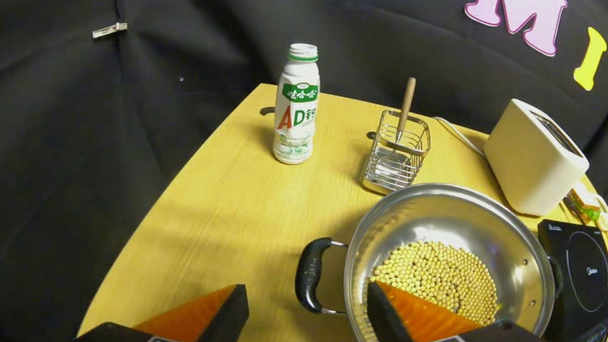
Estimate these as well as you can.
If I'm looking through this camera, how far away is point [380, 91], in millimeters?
~681mm
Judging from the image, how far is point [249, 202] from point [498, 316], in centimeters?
~37.9cm
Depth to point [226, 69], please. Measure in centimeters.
~64.1cm
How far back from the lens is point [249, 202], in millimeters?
~329mm
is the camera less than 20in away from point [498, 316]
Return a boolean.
true
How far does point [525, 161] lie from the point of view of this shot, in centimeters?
~34.3cm
